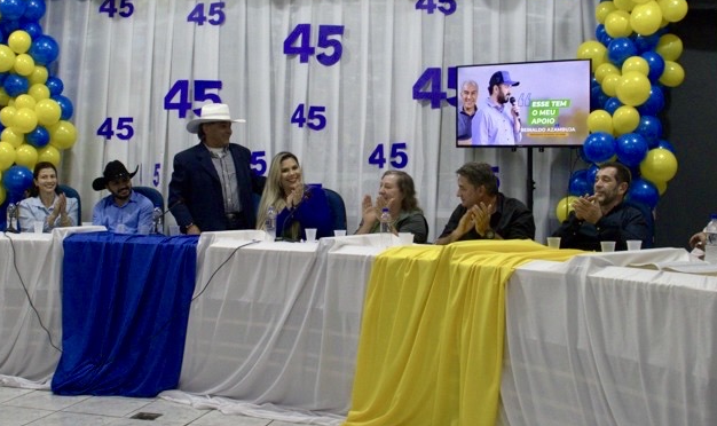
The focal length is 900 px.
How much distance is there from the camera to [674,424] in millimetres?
2508

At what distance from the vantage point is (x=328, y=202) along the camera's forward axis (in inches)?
200

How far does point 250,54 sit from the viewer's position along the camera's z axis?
20.1 feet

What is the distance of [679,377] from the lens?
2.49 m

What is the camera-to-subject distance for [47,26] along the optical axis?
21.5 feet

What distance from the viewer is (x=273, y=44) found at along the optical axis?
19.9ft

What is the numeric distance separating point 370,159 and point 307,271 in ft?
7.48

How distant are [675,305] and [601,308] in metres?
0.27

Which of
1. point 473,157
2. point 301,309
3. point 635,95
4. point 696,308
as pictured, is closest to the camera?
point 696,308

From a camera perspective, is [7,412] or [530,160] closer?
[7,412]

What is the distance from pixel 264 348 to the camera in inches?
149

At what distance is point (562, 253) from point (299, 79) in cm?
318

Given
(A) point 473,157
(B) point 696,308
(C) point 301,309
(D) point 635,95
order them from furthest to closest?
(A) point 473,157
(D) point 635,95
(C) point 301,309
(B) point 696,308

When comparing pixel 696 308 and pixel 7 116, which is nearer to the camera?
pixel 696 308

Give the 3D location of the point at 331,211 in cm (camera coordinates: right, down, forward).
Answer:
(-15, -1, 507)

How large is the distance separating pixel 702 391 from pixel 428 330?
3.52 feet

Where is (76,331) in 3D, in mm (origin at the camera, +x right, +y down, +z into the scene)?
(-1282, 538, 4059)

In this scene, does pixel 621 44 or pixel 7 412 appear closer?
pixel 7 412

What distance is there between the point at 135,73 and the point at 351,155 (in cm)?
171

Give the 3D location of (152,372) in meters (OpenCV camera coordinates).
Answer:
(-0.91, 0.70, 3.95)

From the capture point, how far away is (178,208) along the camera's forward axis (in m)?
4.93

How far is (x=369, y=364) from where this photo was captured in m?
3.45

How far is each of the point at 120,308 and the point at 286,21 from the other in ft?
8.91
